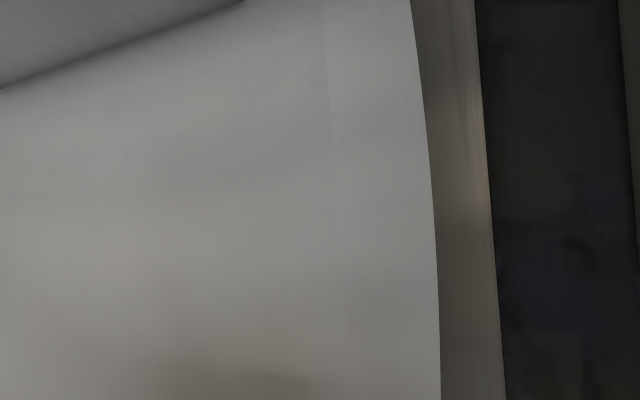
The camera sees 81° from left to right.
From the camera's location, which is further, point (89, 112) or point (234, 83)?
point (89, 112)

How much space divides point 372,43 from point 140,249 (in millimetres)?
319

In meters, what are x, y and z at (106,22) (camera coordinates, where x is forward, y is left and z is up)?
(0.361, 0.206, 0.171)

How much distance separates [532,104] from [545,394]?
0.641ft

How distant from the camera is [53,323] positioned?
48.3 cm

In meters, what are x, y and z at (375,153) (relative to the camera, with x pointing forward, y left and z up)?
(0.296, -0.044, 0.037)

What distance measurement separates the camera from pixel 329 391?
12.62 inches

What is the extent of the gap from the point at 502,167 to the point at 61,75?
503 mm

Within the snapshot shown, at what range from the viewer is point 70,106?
0.454m

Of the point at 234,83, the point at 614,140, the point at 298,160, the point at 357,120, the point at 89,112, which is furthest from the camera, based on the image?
the point at 89,112

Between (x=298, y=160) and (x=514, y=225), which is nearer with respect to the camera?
(x=514, y=225)

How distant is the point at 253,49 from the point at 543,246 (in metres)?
0.284

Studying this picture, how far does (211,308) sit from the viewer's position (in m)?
0.372

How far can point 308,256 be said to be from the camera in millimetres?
325

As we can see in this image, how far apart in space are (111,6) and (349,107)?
9.20 inches

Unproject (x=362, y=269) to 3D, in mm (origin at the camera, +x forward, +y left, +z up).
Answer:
(304, -35, -56)

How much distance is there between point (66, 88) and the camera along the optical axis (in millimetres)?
456

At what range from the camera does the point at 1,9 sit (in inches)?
12.81

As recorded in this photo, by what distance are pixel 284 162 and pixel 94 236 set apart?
0.271m

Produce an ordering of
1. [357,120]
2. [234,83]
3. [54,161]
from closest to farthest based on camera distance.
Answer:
[357,120] → [234,83] → [54,161]

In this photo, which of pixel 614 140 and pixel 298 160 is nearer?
pixel 614 140

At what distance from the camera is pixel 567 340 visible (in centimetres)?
24.6

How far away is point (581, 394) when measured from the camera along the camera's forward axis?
0.244m
